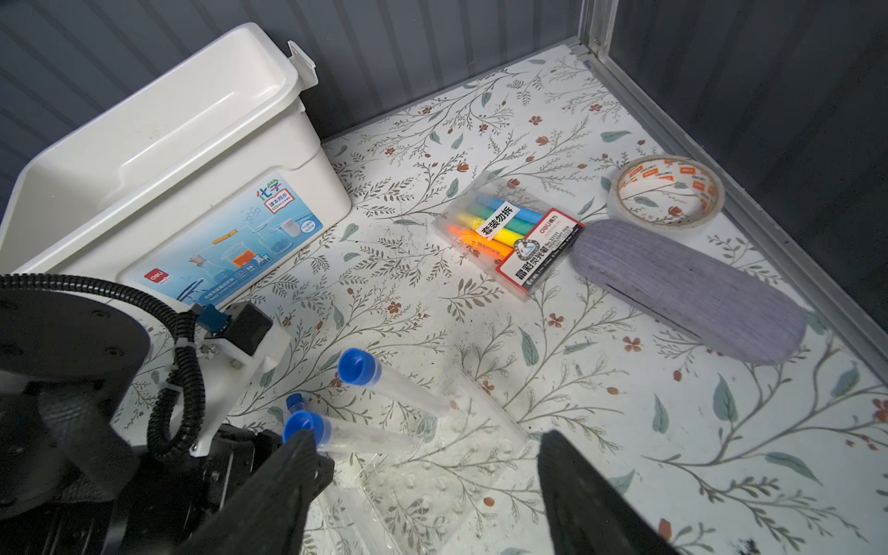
1. Which side of the tape roll is its far side from the gripper, right or left, as the camera sees it?
Right
2. A robot must reject the incorrect claim about distance to the camera. Which does it reject: the blue cap at pixel (359, 366) is nearer or the tape roll is nearer?
The tape roll is nearer
3. If objects in the photo were listed from top to bottom, which of the tape roll or the blue cap at pixel (359, 366) would come earlier?
The tape roll
4. If we want the blue cap at pixel (359, 366) and the tape roll less likely to touch, which way should the tape roll be nudged sideways in the picture, right or left?
Right
5. If the camera were focused on the tape roll, would switching to the blue cap at pixel (359, 366) mean focusing farther away?
No
6. Would someone who claims the white bin at pixel (195, 176) lies right of the image centre be mistaken?
Yes
